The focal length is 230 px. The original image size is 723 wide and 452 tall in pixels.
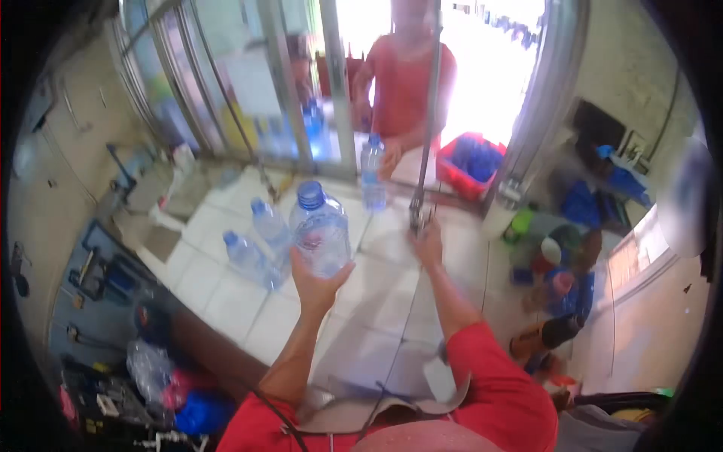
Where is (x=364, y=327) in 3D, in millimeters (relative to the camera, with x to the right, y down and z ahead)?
(4, 264, 540)

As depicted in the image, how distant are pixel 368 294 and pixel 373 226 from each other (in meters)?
0.24

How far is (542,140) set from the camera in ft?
1.37

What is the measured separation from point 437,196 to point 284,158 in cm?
61.9

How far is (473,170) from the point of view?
2.395 feet

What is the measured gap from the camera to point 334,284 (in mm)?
362

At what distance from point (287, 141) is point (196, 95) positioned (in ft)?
1.73

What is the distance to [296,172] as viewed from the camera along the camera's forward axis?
901 millimetres

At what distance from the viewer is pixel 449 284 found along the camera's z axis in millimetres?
548

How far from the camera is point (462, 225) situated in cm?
69.4

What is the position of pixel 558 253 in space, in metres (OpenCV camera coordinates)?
(0.602, 0.094, 0.516)

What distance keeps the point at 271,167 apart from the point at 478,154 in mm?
853

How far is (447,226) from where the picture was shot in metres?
0.70

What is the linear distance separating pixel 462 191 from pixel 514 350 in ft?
1.75

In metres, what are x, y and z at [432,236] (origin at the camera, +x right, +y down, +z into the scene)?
(0.199, 0.040, 0.636)

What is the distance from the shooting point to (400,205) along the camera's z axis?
0.79 m

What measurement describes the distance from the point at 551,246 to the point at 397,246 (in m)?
0.49

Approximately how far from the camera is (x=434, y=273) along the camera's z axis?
577 mm
